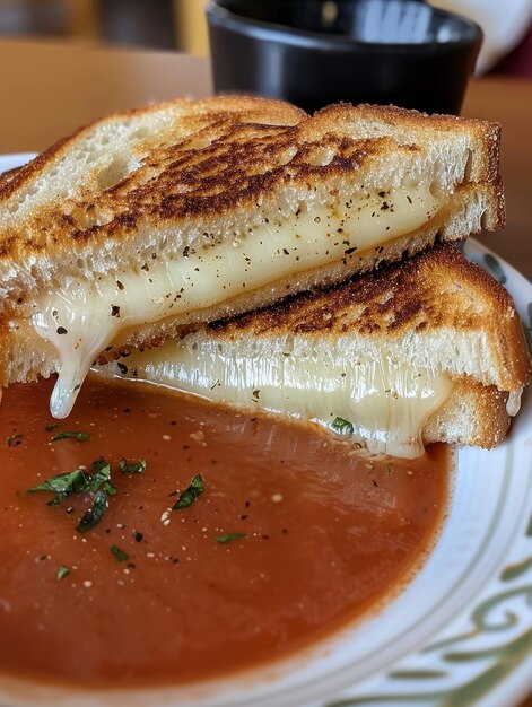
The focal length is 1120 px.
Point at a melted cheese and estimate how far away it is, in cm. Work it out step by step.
Location: (211, 277)
Opposite edges: (45, 338), (432, 195)
Apparent size = sqrt((432 - 45)^2 + (338 - 195)^2) = 413 px
Actual size ≈ 10.0 cm
Depth = focal length * actual size / apparent size = 1120 * 10.0 / 413 = 27.1 cm
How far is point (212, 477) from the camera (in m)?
0.254
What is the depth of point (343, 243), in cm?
27.2
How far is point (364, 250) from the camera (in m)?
0.275
